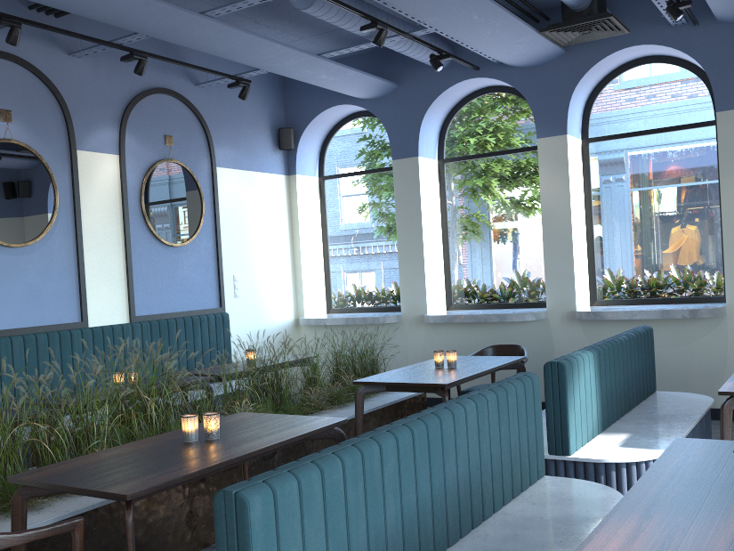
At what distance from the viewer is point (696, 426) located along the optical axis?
506cm

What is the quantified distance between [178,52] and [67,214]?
222cm

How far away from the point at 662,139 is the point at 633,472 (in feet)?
14.8

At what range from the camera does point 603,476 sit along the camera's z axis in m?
4.12

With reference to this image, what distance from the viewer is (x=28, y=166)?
628 centimetres

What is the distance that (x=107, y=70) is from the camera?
23.1 ft

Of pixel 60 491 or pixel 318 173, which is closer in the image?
pixel 60 491

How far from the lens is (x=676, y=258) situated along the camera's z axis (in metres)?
7.65

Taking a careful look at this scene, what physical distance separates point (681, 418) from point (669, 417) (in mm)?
70

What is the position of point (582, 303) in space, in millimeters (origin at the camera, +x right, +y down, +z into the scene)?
(2108, 272, 7825)

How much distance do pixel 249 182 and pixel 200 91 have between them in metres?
1.14

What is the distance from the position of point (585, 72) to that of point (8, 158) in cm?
517

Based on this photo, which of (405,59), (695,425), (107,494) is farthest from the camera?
(405,59)

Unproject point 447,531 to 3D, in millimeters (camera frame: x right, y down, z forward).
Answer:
(292, 936, 2879)

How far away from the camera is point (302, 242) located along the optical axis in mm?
9327

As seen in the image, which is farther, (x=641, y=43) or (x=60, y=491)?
(x=641, y=43)

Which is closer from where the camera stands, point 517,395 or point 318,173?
point 517,395

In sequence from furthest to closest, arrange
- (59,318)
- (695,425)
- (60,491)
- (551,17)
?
(551,17) → (59,318) → (695,425) → (60,491)

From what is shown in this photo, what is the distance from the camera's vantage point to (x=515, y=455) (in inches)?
137

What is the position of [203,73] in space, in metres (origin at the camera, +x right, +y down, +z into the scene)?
(-1.70, -2.09, 8.15)

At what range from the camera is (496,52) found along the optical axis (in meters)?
7.24

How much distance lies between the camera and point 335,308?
31.7 ft

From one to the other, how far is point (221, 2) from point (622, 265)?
14.9 ft
